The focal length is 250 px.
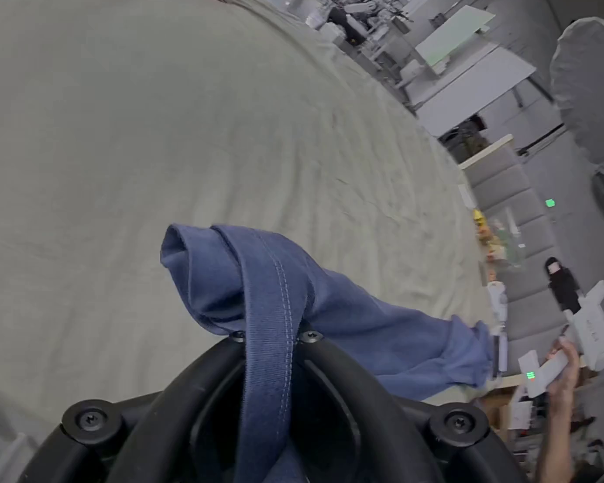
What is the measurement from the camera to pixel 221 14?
15.23 inches

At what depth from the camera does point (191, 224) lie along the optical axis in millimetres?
213

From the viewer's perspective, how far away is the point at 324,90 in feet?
1.615

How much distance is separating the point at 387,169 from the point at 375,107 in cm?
29.1

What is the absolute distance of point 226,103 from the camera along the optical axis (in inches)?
11.45

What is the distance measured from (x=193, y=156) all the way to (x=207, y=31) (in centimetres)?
32.4

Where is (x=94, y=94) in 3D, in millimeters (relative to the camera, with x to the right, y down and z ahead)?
(-227, -157, 172)

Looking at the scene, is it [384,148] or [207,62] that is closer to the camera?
[207,62]

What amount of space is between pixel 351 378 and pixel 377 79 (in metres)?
3.788

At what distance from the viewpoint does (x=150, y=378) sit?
14.8 centimetres

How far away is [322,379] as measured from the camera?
0.071 meters

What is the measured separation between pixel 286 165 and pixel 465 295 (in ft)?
2.003

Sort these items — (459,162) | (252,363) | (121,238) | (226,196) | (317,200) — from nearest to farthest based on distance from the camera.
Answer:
(252,363), (121,238), (226,196), (317,200), (459,162)

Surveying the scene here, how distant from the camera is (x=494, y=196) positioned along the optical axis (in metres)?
1.021

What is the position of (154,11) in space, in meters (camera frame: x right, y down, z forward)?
(-0.265, -0.421, 0.264)

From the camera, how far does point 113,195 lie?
17.1 cm

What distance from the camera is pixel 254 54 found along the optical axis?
383 mm

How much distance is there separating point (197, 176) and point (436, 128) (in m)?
3.254

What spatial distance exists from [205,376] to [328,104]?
529 mm

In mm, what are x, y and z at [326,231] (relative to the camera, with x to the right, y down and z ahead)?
(32, -12, 324)

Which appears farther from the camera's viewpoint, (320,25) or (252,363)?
(320,25)

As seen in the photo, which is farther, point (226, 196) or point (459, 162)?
point (459, 162)

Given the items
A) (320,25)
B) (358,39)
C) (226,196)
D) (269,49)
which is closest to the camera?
(226,196)
